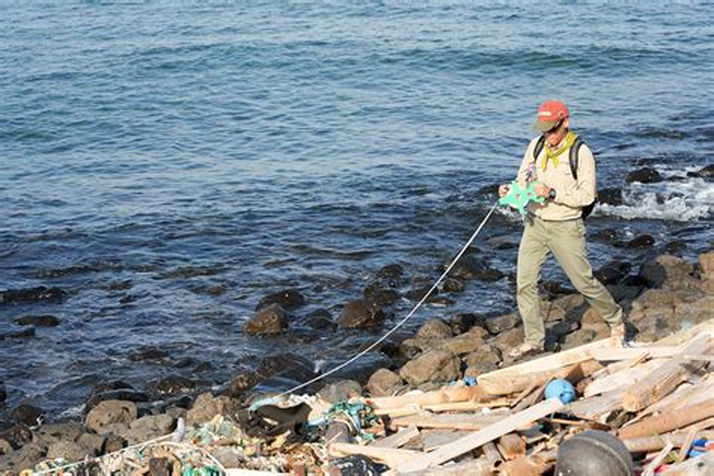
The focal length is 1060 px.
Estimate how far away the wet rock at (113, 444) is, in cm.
1021.1
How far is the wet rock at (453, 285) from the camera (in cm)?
1489.8
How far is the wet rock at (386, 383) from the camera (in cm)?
1135.2
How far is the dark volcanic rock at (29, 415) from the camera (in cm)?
1164.1
